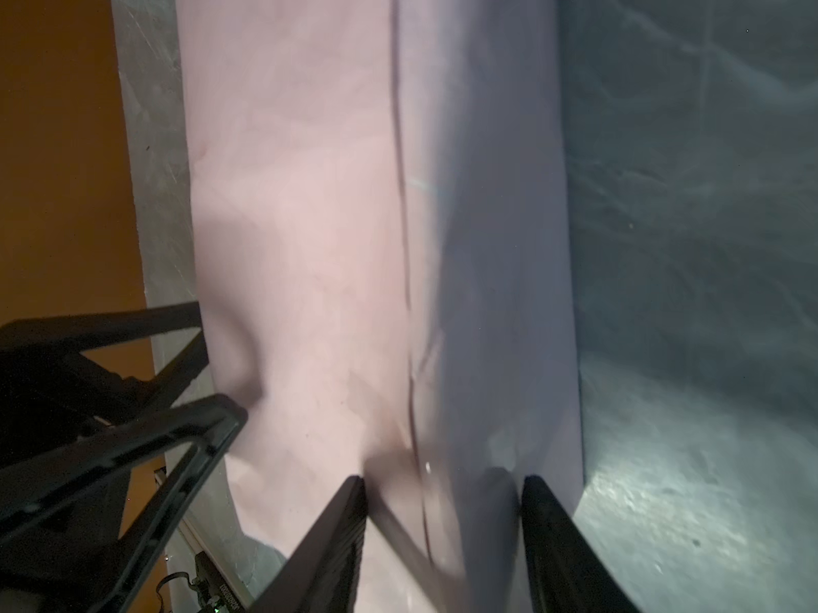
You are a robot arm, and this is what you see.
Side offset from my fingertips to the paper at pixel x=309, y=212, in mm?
Left 31 millimetres.
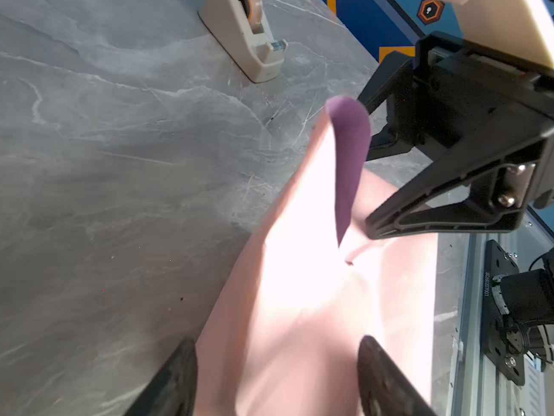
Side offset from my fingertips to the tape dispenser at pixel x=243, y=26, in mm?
Left 37 millimetres.
